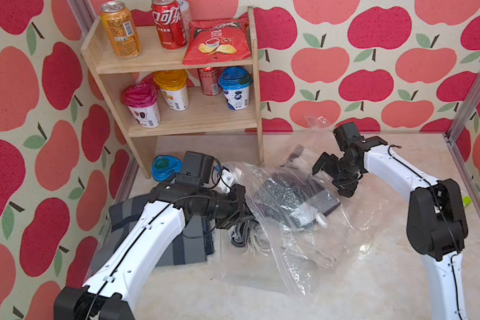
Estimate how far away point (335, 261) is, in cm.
86.0
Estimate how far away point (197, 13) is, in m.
0.928
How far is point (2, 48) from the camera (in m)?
0.645
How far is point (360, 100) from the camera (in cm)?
117.0
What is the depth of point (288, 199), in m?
0.844
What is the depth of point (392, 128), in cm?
126.2
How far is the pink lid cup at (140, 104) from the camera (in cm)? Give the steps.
Opposite edges: (124, 105), (156, 102)
Real span ≈ 8.4 cm
Apparent span = sqrt((156 - 124)^2 + (105 - 102)^2) = 32 px
Focal length ≈ 330 px
Distance = focal length * real span / apparent span = 330 * 8.4 / 32 = 86.6 cm
